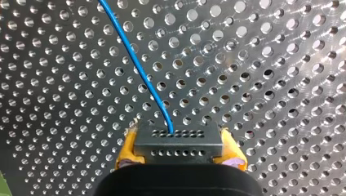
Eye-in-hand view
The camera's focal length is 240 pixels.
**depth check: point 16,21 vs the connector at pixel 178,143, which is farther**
Point 16,21 lies farther out.

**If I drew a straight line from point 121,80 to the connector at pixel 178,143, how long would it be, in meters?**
Straight line: 0.15 meters.

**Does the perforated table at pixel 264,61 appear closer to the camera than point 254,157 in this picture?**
yes

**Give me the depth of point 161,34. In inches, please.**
The camera is 9 inches from point 161,34.

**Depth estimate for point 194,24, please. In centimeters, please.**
I'd estimate 22 centimeters.

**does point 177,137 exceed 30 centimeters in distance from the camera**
no

